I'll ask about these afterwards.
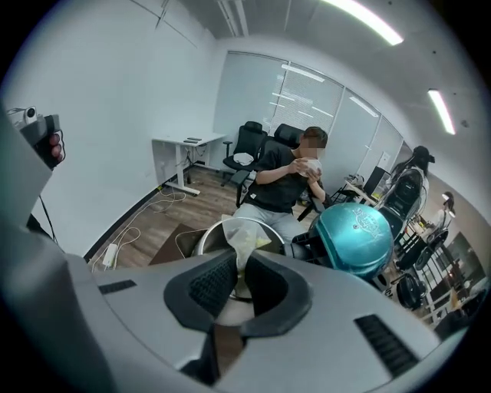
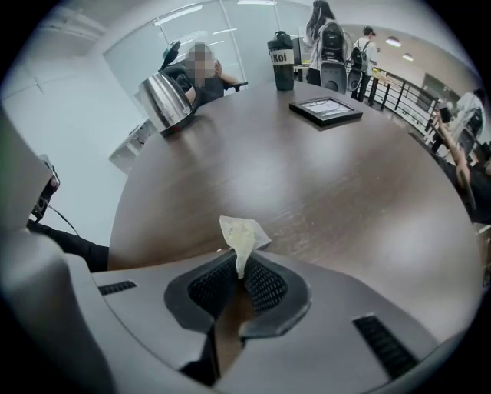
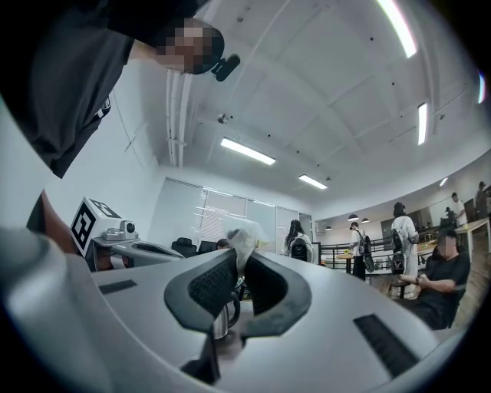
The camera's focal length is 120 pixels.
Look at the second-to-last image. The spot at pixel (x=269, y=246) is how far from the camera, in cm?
11 centimeters.
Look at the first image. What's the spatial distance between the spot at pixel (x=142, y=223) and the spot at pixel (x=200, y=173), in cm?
144 centimeters.
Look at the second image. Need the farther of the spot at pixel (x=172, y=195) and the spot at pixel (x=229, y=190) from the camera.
The spot at pixel (x=172, y=195).
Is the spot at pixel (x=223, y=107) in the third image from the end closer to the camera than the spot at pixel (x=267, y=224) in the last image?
Yes.
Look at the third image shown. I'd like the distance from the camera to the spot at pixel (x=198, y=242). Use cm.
242 centimeters.
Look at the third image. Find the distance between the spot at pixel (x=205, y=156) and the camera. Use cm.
320 centimeters.
